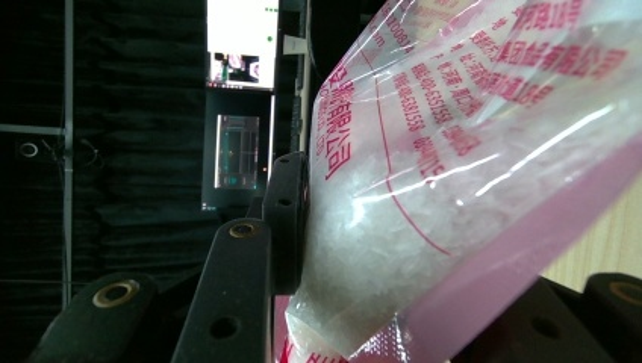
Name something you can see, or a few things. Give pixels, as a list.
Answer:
- granule-filled bag (456, 173)

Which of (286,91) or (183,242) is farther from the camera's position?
(183,242)

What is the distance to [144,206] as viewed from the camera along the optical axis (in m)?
2.199

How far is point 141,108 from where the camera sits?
6.976 ft

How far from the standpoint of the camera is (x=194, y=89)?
7.000 feet

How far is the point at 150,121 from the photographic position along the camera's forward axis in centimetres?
214.0

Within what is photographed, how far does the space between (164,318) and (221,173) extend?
1839mm

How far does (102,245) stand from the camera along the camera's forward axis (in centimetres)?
219.8

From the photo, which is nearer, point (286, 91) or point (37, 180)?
point (286, 91)

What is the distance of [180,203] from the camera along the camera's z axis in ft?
7.286

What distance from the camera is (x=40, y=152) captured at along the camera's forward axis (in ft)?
6.913

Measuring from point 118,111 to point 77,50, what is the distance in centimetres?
43.6

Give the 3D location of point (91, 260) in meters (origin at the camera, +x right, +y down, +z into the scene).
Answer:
(-1.547, 0.534, 2.201)

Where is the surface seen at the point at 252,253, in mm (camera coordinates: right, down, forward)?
(-15, 15, 70)

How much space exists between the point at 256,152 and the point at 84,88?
4.155 ft

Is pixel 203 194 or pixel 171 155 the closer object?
pixel 203 194

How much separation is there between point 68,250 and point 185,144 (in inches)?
41.89

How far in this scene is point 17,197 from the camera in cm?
213.1
